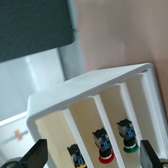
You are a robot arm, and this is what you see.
### Determine the axial distance between the fingertips and the tiny orange-capped button located at (80, 163). Report lengths in mm.
152

### Is the tiny orange-capped button located at (80, 163) sitting left or right of the fingertips?
left

